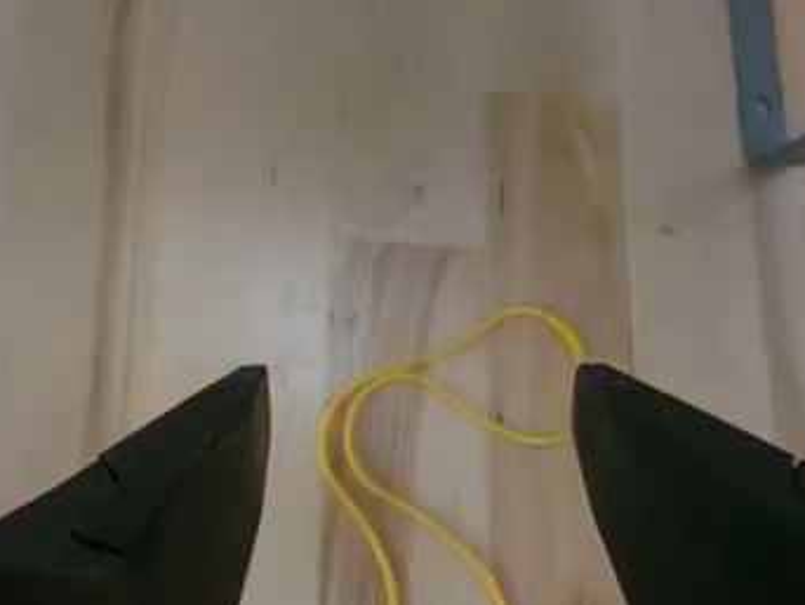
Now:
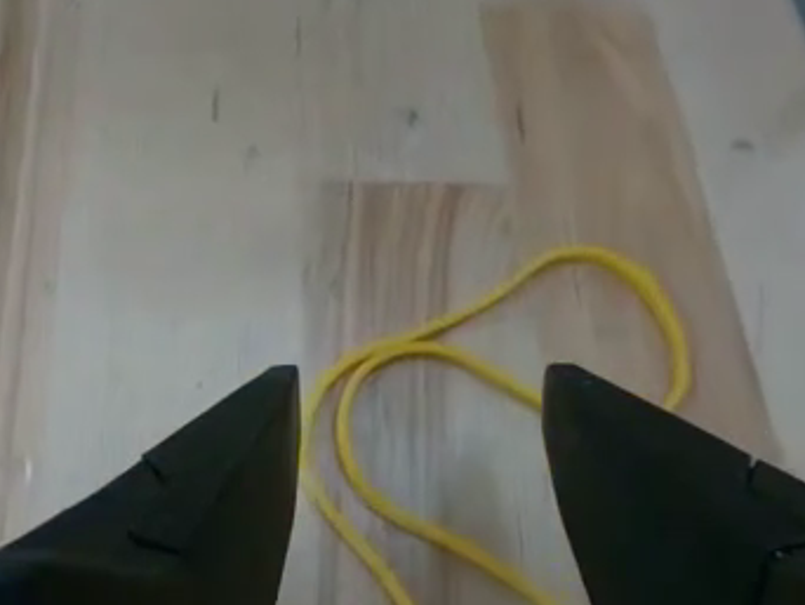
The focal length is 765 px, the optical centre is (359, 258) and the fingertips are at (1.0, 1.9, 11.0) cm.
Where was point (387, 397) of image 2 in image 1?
[380, 412]
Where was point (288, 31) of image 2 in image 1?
[330, 103]
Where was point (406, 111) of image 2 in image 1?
[414, 183]
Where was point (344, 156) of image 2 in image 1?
[364, 217]
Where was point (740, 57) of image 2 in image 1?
[682, 150]
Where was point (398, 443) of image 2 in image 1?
[385, 447]
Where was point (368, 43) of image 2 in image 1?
[391, 118]
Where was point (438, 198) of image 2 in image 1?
[432, 257]
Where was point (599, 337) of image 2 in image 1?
[532, 379]
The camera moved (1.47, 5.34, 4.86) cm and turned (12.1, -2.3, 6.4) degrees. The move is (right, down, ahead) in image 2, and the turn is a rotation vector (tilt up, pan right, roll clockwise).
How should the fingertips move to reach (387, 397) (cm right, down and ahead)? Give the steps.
In image 1: (380, 412)
Lens distortion: small
Without the rotation = (380, 412) rotated by (-12.1, 2.3, -6.4) degrees = (441, 585)
Parallax in y = 585 − 397 = 188 px
Pixels from centre = 585 − 258 = 327 px
Depth = (focal length × move down − pixels from centre × move ahead) / parallax = (765 × 5.34 − 327 × 4.86) / 188 = (4085.1 − 1589.22) / 188 = 2495.88 / 188 = 13.3 cm
Right of the camera = (x − centre x) × depth / focal length = (387 − 359) × 13.3 / 765 = 0.5 cm
Down from the camera = (y − centre y) × depth / focal length = (397 − 258) × 13.3 / 765 = 2.4 cm
Offset = (right, down, depth) − fingertips = (0.5, 2.4, 13.3) − (1.0, 1.9, 11.0) = (-0.5, 0.5, 2.3) cm
Between the fingers? no
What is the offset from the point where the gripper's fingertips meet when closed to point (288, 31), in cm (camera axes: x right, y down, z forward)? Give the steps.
In image 1: (330, 103)
Lens distortion: small
Without the rotation = (330, 103) rotated by (-12.1, 2.3, -6.4) degrees = (353, 269)
Parallax in y = 269 − 31 = 238 px
Pixels from centre = 269 − 258 = 11 px
Depth = (focal length × move down − pixels from centre × move ahead) / parallax = (765 × 5.34 − 11 × 4.86) / 238 = (4085.1 − 53.46) / 238 = 4031.64 / 238 = 16.9 cm
Right of the camera = (x − centre x) × depth / focal length = (288 − 359) × 16.9 / 765 = -1.6 cm
Down from the camera = (y − centre y) × depth / focal length = (31 − 258) × 16.9 / 765 = -5.0 cm
Offset = (right, down, depth) − fingertips = (-1.6, -5.0, 16.9) − (1.0, 1.9, 11.0) = (-2.6, -6.9, 5.9) cm
Between the fingers? no
